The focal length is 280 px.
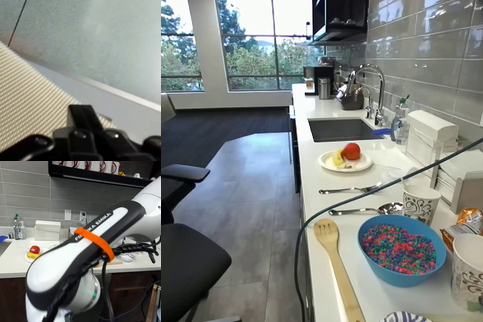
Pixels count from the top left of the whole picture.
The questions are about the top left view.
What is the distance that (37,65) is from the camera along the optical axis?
7.106ft

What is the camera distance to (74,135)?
0.415 ft

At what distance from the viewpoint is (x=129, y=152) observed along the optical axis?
113mm

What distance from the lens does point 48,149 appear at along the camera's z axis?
0.116 m

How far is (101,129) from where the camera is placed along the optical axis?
13.7 centimetres
